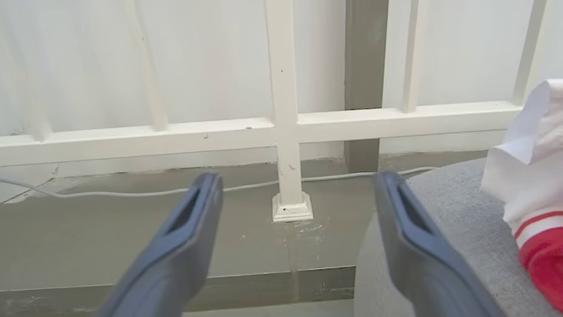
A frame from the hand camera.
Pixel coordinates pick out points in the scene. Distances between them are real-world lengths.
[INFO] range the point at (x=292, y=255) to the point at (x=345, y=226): 11.5 cm
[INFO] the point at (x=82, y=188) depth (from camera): 85.8 cm
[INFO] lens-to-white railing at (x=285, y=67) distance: 57.4 cm
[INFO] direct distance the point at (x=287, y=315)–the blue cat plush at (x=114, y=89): Not visible
